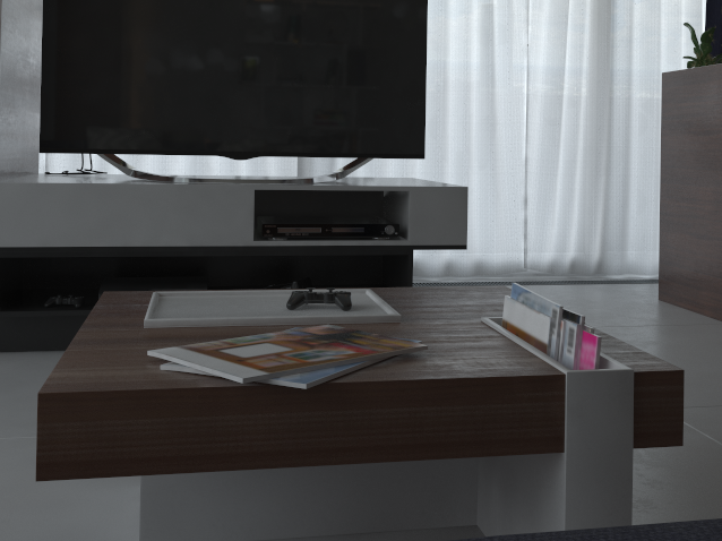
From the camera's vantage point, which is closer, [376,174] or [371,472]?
[371,472]

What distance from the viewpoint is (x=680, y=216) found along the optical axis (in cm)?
398

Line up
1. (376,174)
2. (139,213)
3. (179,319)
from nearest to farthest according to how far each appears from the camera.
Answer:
(179,319) < (139,213) < (376,174)

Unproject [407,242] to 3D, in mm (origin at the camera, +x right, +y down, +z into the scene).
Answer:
(149, -88, 3183)

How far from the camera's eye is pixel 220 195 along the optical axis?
10.1 feet

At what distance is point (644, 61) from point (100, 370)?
4102 millimetres

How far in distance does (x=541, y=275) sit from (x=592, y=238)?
312mm

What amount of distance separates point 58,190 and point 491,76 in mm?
2351

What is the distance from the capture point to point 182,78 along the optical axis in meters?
3.21

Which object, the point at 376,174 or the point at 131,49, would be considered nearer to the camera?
the point at 131,49

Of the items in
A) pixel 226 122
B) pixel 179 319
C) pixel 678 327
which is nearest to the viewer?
pixel 179 319

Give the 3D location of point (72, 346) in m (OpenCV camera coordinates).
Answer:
(-0.40, 0.10, 1.45)

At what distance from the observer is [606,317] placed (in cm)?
377

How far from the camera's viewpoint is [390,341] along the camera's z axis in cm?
143

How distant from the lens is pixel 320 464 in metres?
1.26

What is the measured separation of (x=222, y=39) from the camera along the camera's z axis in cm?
321

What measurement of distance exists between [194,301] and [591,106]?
3434mm

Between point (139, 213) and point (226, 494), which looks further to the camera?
point (139, 213)

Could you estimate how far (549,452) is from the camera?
4.27 feet

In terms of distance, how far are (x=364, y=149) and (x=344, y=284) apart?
1.80ft

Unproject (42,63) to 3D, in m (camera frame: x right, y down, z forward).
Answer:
(-0.99, -0.64, 3.14)

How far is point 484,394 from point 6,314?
6.91ft

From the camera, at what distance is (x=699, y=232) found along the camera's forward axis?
12.5 feet
